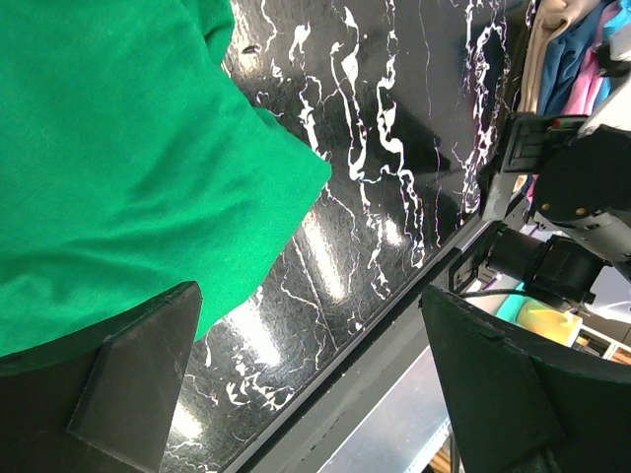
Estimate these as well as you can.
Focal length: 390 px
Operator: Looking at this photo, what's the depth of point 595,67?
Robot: Approximately 38.8 cm
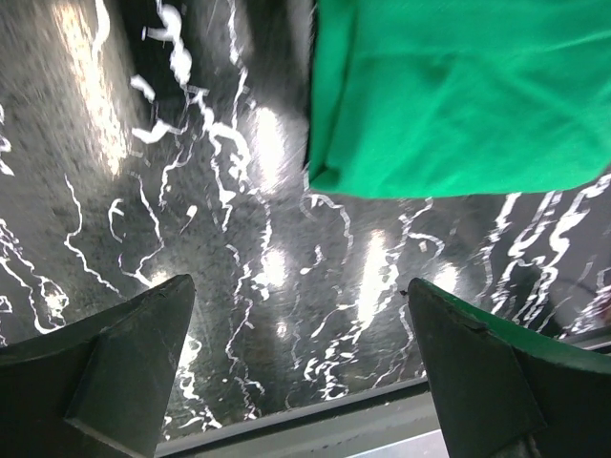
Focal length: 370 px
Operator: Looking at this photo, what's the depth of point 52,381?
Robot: Approximately 6.7 cm
